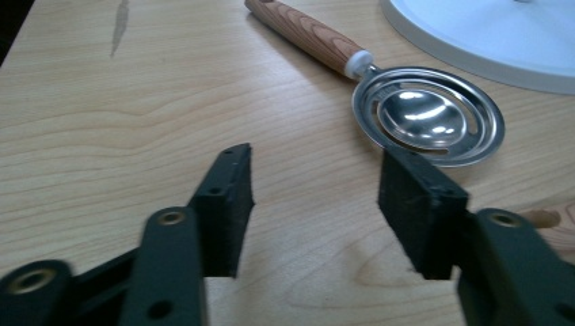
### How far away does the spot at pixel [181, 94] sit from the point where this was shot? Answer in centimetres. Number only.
17.7

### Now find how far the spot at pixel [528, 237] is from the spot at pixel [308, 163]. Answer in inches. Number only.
3.7

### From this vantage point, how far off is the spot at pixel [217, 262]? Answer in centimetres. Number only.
7.5

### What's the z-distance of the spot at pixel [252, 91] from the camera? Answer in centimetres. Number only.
17.8

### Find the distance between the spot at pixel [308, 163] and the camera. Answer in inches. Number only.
5.7

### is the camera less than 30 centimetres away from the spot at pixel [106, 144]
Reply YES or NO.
YES.

